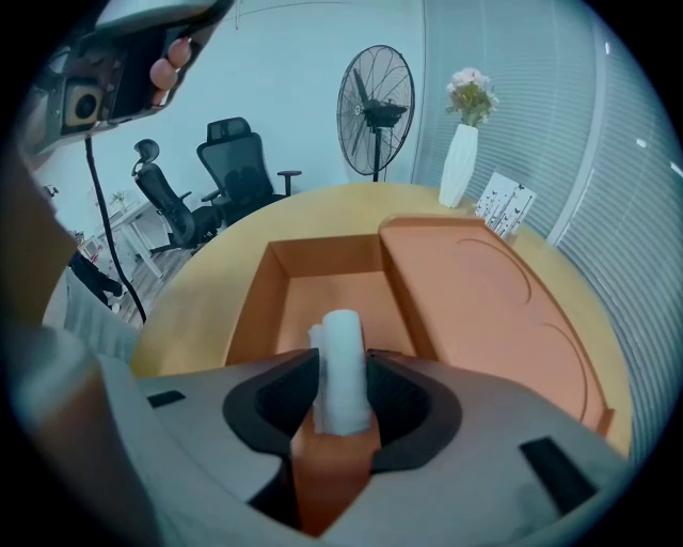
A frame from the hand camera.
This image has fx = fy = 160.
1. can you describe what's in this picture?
a gripper holds a white roll over an open orange-brown box on a round wooden table, with a vase of flowers, a black fan and office chairs in the background.
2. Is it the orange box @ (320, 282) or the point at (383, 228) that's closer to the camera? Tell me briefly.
The point at (383, 228), by the look of it.
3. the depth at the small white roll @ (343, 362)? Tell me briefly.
Roughly 4.1 inches from the viewpoint.
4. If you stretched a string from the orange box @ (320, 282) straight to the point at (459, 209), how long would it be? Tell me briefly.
About 17.8 inches, straight-line.
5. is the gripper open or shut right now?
it's mostly closed, with its jaws stopped around an object.
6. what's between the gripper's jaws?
a white rolled-up item
